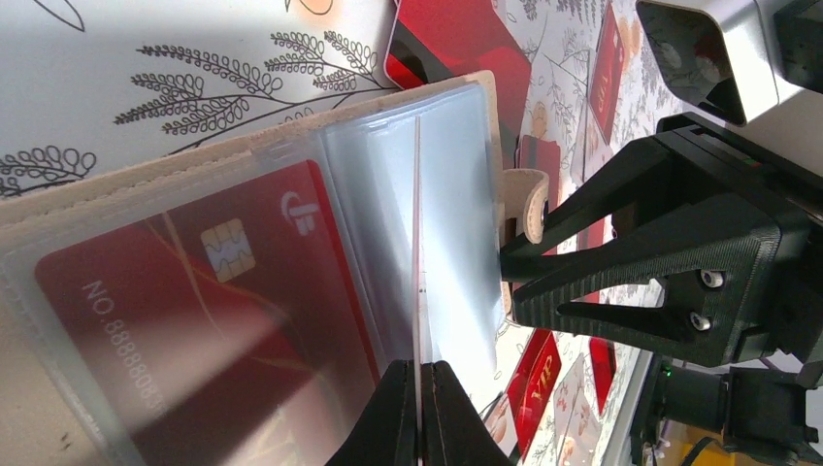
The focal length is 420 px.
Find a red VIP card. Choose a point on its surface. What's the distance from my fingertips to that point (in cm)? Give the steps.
Where the fingertips would meet: pixel (421, 383), depth: about 9.5 cm
Red VIP card: pixel (204, 301), depth: about 7.9 cm
Ahead = object depth - fingertip depth = 7.9 - 9.5 = -1.6 cm
Right of the fingertips: about -4.1 cm
Down from the fingertips: about -2.1 cm
Distance = sqrt(ahead^2 + right^2 + down^2) = sqrt((-1.6)^2 + (-4.1)^2 + (-2.1)^2) = 4.9 cm
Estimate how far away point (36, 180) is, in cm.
6.5
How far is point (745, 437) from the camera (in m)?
0.415
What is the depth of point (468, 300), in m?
0.145
